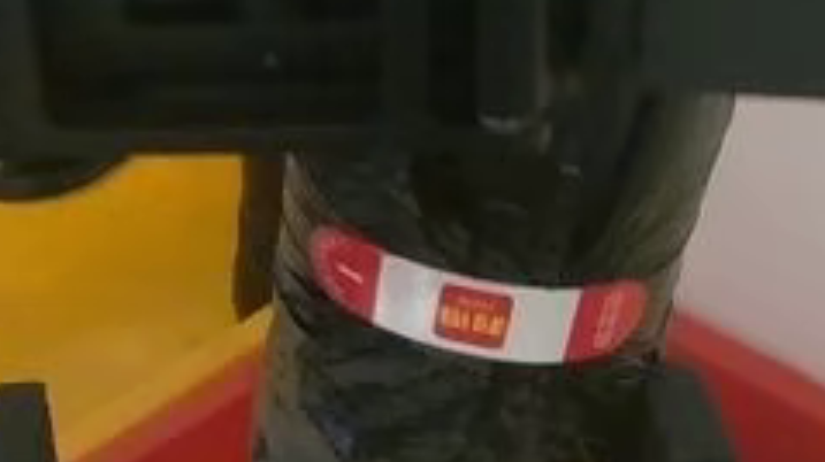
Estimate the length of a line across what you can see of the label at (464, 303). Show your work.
Physical size ≈ 3.3 cm
Edges: (319, 278), (632, 332)
Apparent size = √((632 - 319)² + (332 - 278)²) = 318 px
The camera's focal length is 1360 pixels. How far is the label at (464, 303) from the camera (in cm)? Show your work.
Depth = focal length × physical size / apparent size = 1360 × 3.3 / 318 = 14.1 cm
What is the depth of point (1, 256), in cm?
56.4
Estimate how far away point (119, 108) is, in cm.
10.9
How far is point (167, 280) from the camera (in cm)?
57.1
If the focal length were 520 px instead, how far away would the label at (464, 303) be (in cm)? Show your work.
Depth = focal length × physical size / apparent size = 520 × 3.3 / 318 = 5.4 cm
